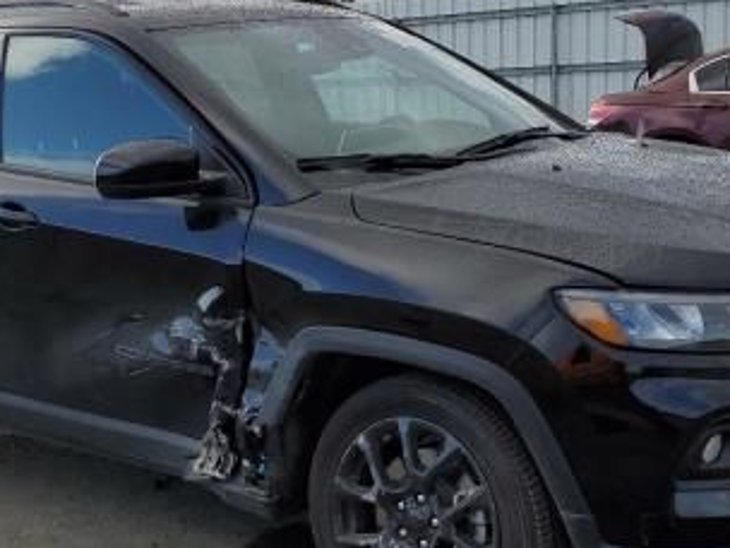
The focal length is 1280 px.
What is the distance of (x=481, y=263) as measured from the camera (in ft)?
9.96

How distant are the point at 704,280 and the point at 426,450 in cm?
82

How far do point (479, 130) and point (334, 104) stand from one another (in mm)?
486

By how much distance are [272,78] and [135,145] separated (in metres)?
0.63

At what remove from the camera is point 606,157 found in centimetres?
385

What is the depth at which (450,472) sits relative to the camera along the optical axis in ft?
10.4

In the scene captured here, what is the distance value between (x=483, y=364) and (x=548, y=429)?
0.69 feet

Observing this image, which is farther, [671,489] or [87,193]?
[87,193]

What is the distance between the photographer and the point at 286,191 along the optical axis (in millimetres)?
3448

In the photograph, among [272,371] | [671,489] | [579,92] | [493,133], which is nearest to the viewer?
[671,489]

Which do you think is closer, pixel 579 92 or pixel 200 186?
pixel 200 186

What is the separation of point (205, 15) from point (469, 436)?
1.75 meters

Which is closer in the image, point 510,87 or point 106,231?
point 106,231

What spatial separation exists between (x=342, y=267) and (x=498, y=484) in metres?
0.66

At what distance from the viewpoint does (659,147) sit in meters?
4.15

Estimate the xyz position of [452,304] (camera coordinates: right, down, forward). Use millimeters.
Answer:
(207, 71, 3024)

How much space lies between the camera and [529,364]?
115 inches

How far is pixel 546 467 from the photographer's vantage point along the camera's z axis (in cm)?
295

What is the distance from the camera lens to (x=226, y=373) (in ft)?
11.5

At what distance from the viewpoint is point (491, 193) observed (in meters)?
3.33

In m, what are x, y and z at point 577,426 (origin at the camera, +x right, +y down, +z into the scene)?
(0.48, 0.34, 2.89)

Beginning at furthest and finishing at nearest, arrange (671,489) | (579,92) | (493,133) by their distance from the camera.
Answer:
(579,92) → (493,133) → (671,489)

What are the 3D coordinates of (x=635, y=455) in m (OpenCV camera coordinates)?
(0.60, 0.40, 2.85)
